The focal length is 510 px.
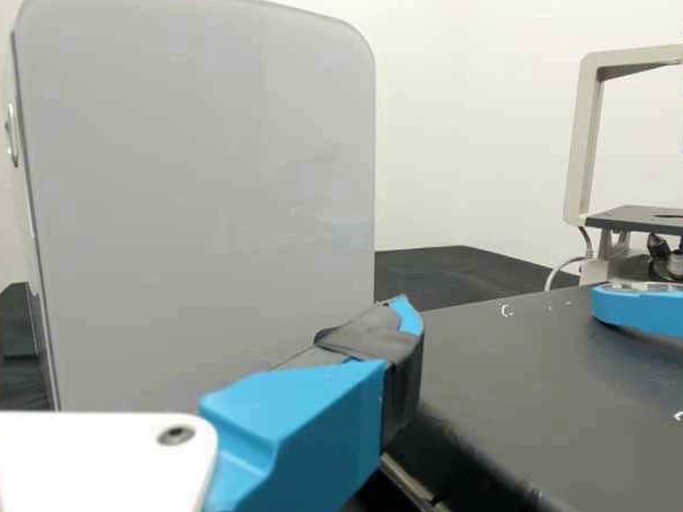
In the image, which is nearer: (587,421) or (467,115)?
(587,421)

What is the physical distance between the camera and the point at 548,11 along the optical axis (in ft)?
3.25

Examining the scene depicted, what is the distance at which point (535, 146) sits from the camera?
104.3 centimetres

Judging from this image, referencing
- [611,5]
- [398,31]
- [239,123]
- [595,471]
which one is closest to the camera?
[595,471]

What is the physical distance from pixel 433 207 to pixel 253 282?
2.982 feet

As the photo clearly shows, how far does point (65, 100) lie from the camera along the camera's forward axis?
1.006 feet

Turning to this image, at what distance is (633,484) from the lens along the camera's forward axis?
8.50 inches

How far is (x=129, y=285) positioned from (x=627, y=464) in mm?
302

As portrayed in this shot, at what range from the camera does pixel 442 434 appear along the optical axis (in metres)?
0.26

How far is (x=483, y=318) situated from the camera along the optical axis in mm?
405

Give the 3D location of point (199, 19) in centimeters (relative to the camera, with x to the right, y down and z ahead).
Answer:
(-9.2, -15.3, 33.2)

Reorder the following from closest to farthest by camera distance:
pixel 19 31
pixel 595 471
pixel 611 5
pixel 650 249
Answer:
pixel 595 471
pixel 19 31
pixel 650 249
pixel 611 5

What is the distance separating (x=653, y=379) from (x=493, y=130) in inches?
35.46

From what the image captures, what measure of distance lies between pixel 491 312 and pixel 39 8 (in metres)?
0.37

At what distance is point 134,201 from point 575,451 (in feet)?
0.95

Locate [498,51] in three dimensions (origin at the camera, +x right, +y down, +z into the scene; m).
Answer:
(0.330, -0.432, 1.094)

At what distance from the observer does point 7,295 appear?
0.91 meters

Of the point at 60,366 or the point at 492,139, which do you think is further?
the point at 492,139

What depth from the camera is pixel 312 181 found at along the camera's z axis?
1.296 feet

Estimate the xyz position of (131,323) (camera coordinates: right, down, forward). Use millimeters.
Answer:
(-145, 47, 351)

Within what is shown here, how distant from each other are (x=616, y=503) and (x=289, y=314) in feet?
0.84

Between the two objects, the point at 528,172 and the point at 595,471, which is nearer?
the point at 595,471

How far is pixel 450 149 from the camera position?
3.999ft
